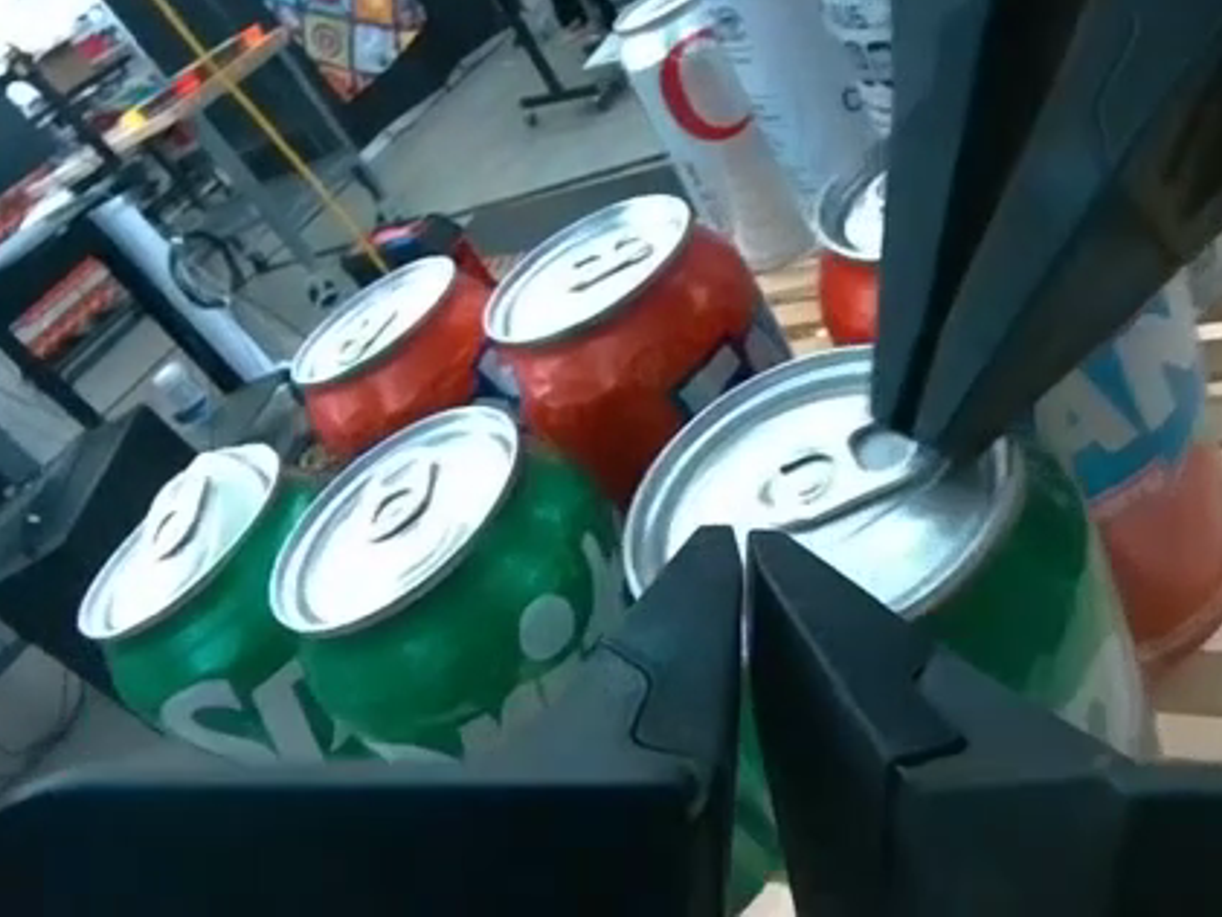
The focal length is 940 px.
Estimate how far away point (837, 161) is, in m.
0.282
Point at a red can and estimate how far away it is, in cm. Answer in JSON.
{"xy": [393, 364], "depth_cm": 24.1}
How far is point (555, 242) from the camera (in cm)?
23.6
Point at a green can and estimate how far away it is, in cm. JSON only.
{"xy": [451, 564], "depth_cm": 15.2}
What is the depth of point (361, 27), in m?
5.009
